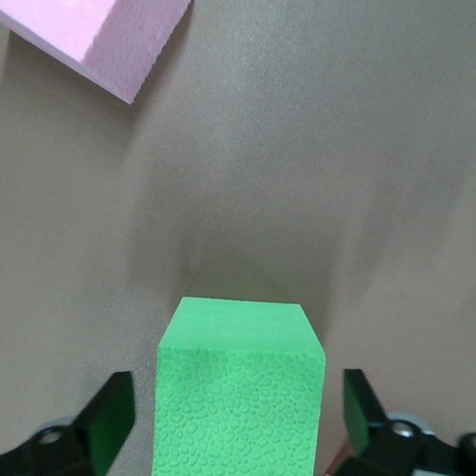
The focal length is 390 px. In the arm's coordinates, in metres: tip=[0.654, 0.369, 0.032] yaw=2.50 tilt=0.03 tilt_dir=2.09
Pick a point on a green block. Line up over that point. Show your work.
Green block: pixel (240, 388)
Spot straight below the gripper: (238, 379)
Gap right in the picture ≈ 0.001 m
Gap up in the picture ≈ 0.009 m, ignoring height (the point only appears below the landing spot because of the viewpoint)
Picture right, in the arm's axes = (cos(yaw), sin(yaw)) = (cos(2.50), sin(2.50)) = (-0.801, 0.598)
Picture up, in the arm's axes = (-sin(yaw), cos(yaw)) = (-0.598, -0.801)
Move = gap right * picture right + gap up * picture up = 0.001 * (-0.801, 0.598) + 0.009 * (-0.598, -0.801) = (-0.006, -0.007) m
Target = tip + move = (0.654, 0.369) + (-0.006, -0.007) = (0.648, 0.362) m
Distance to move = sqrt((-0.006)^2 + (-0.007)^2) = 0.009 m
Already lined up (within 0.02 m)? 0.009 < 0.02, so yes
